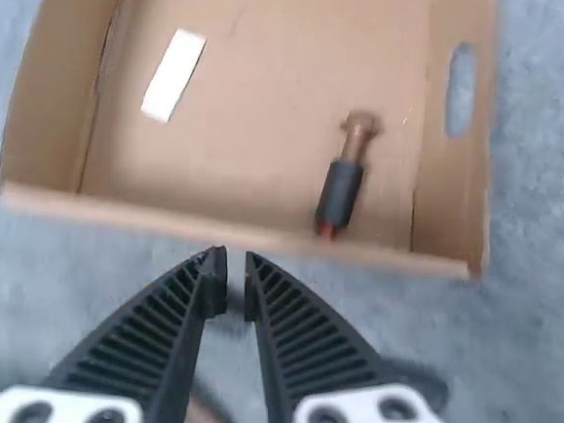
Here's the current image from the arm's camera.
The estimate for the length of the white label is 6 centimeters.
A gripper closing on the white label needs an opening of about 2 centimeters.
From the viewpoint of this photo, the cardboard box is 24 centimeters away.
